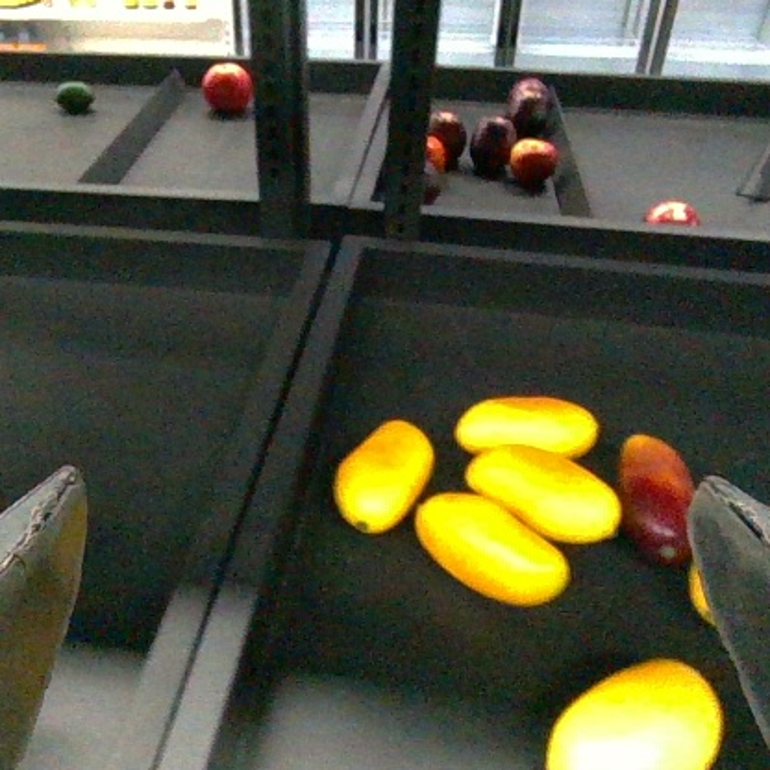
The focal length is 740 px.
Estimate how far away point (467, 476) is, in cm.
60.4
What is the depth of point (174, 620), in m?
0.434
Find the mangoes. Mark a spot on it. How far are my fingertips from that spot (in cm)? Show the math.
Where the fingertips would meet: pixel (383, 499), depth ≈ 10.0 cm
Mangoes: pixel (489, 548), depth ≈ 52.1 cm
Forward = object depth − fingertip depth = 52.1 − 10.0 = 42.1 cm
Right of the fingertips ≈ 10.8 cm
Down from the fingertips ≈ 13.0 cm
Distance = √(forward² + right² + down²) = √(42.1² + 10.8² + 13.0²) = 45.4 cm
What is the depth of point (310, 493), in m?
0.615
